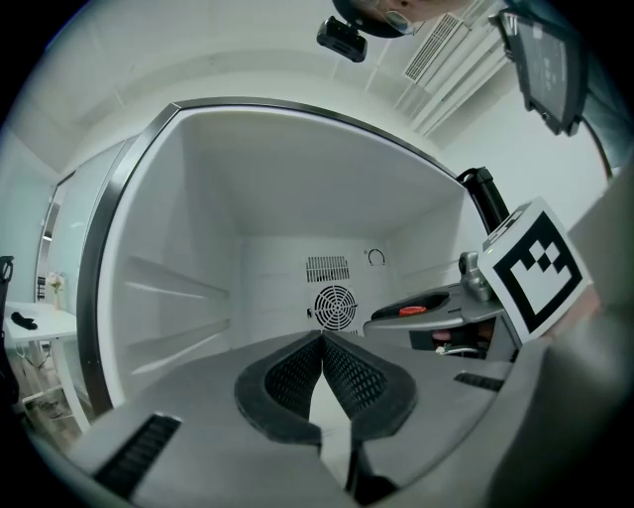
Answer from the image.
The photo places point (357, 319) at a depth of 27 centimetres.
Point (409, 271) appears at a camera distance of 30 centimetres.
Point (228, 335) is farther from the camera than point (355, 358) by 10 centimetres.
Along the camera's viewing axis, point (230, 145) is 9 centimetres out.
The direct distance between point (409, 271) and point (378, 165) works out to 25 centimetres.
Depth comparison of point (202, 335) and point (378, 165): the farther is point (378, 165).
